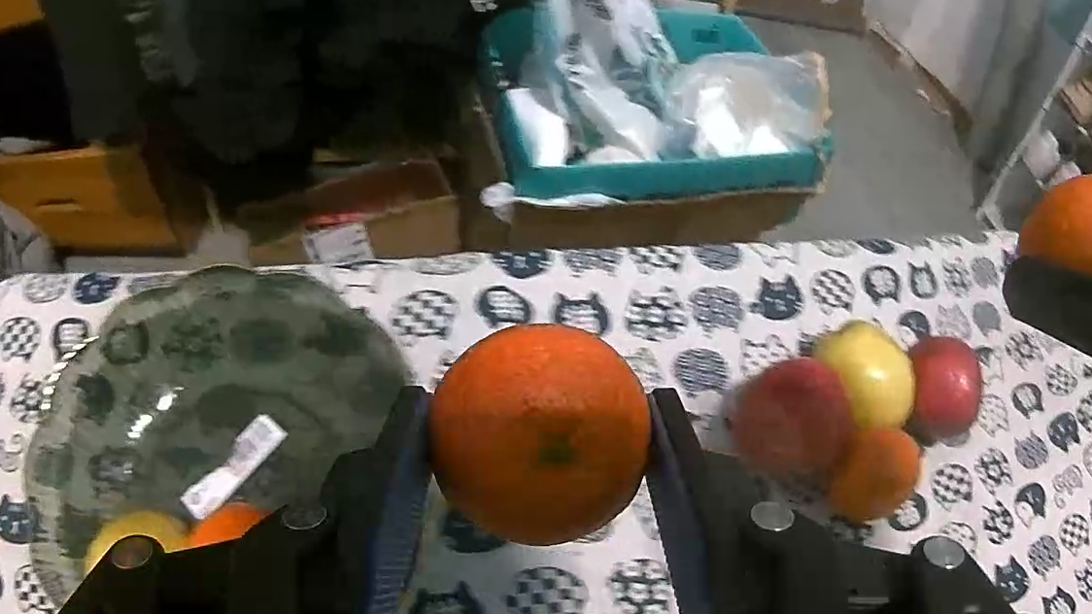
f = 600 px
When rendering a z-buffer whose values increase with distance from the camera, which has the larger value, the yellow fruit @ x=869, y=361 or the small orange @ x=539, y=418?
The yellow fruit
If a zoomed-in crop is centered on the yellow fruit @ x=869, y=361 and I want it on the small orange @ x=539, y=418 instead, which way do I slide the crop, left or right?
Left
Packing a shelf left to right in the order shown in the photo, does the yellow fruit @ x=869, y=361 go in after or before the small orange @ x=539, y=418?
After
